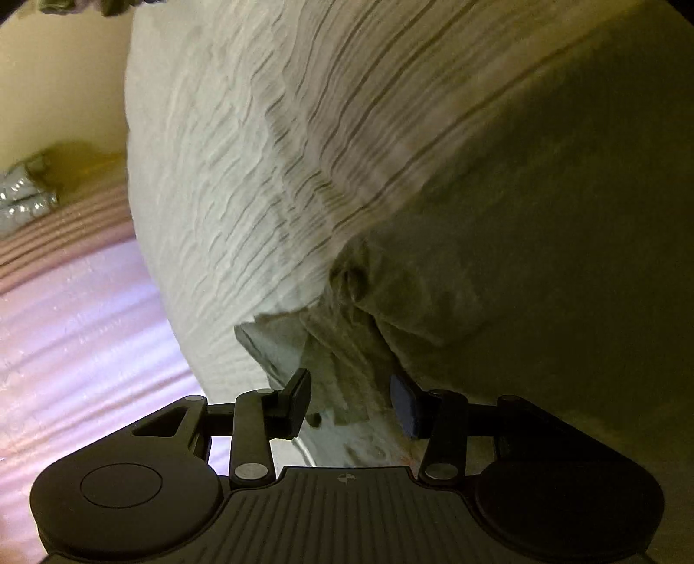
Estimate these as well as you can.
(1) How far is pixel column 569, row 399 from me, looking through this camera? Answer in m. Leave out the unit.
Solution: 0.093
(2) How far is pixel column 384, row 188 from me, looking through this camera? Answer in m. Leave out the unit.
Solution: 0.120
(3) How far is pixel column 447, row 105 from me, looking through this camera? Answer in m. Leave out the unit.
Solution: 0.085
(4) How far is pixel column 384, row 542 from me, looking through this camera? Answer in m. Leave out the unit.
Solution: 0.039
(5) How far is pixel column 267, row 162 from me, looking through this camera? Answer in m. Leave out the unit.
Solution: 0.171
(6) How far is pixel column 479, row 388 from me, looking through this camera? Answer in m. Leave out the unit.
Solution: 0.120
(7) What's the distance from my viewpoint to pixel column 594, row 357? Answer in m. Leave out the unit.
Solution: 0.081
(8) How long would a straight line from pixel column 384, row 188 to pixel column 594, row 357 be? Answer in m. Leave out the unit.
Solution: 0.098
